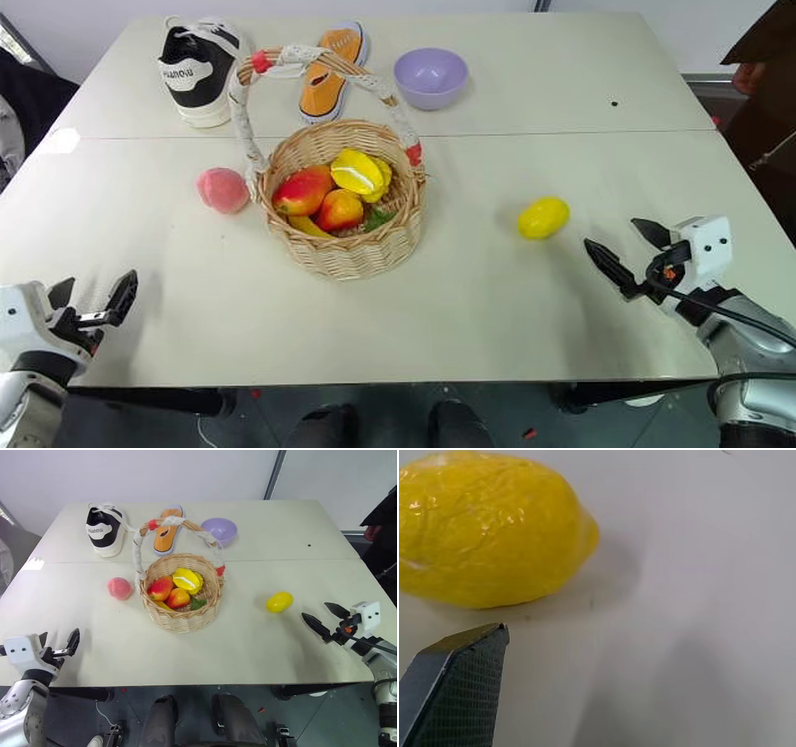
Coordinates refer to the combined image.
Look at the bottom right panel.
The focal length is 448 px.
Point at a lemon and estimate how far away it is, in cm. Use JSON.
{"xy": [475, 528], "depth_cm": 13.0}
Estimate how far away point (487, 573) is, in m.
0.134
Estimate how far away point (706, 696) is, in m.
0.140
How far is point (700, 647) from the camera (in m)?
0.152
